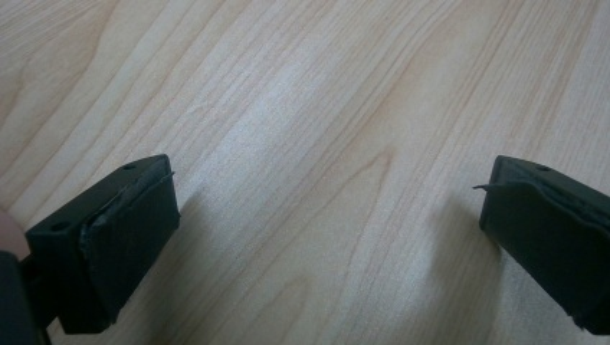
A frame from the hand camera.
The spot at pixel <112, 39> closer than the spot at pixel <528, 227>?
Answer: nope
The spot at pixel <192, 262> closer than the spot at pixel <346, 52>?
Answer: yep
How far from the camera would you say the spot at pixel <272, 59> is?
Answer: 0.122 metres
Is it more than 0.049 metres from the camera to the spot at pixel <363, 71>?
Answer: yep
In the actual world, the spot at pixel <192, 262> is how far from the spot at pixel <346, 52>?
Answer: 0.095 metres
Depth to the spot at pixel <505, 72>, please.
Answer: 0.121 metres
